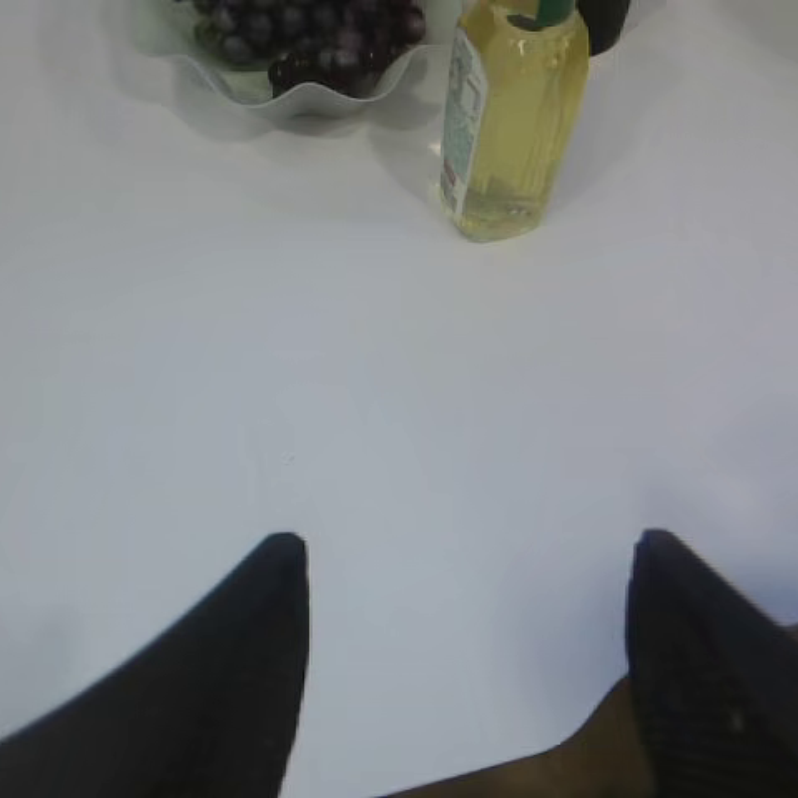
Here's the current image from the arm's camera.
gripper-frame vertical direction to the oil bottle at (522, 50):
up
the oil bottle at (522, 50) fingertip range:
32.9 cm
